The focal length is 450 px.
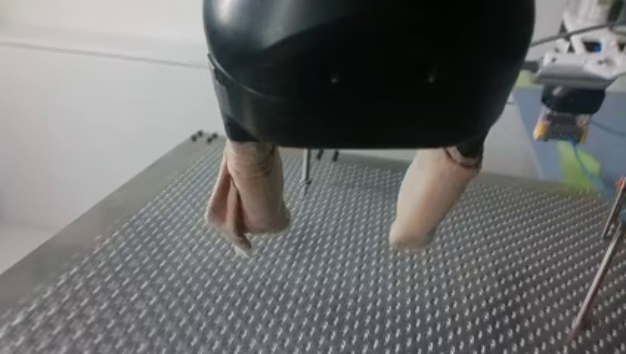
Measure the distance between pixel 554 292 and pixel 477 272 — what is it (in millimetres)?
84

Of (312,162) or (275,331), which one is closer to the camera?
(275,331)

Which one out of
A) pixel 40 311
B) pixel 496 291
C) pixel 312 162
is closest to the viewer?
pixel 40 311

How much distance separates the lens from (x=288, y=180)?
726 mm

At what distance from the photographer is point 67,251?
507 millimetres

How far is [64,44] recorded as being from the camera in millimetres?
1336

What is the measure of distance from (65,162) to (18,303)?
3.948 ft

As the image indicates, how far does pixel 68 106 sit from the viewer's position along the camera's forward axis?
4.547ft

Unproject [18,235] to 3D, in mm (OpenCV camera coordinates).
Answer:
(-1075, 159, 1613)

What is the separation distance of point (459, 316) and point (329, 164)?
401mm

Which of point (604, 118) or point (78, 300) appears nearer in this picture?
point (78, 300)

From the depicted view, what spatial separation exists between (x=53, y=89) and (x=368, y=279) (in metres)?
1.285

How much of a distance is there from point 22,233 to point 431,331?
167.5 cm

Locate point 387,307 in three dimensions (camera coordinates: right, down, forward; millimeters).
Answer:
(72, 121, 464)

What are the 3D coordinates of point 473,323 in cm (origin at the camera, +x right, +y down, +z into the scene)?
(15.6, 13.4, 45.2)

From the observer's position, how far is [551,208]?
708 millimetres

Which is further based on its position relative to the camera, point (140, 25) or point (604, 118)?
point (140, 25)

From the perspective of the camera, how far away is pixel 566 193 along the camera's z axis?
764 mm

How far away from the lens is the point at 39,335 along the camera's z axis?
39.5 cm

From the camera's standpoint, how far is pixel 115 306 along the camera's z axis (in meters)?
0.436

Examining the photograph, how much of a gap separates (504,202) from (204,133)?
55.9 cm

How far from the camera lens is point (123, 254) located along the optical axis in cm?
51.0

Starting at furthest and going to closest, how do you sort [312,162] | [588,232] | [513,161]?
[513,161] > [312,162] > [588,232]
